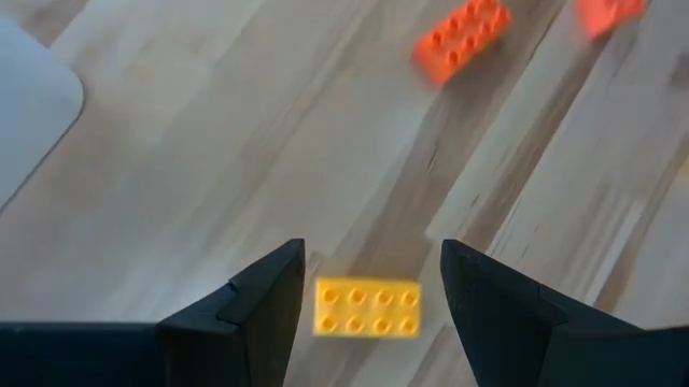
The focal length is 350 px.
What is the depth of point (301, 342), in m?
0.22
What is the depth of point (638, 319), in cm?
25.1
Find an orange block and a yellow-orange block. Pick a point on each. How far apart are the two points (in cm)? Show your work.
Orange block: at (477, 23), depth ≈ 22.9 cm
Yellow-orange block: at (367, 306), depth ≈ 20.7 cm
Offset in the image plane ≈ 19.5 cm
Depth offset = 22.9 − 20.7 = 2.2 cm
Total distance = √(offset in the image plane² + depth offset²) = √(19.5² + 2.2²) = 19.6 cm
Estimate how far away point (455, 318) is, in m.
0.10
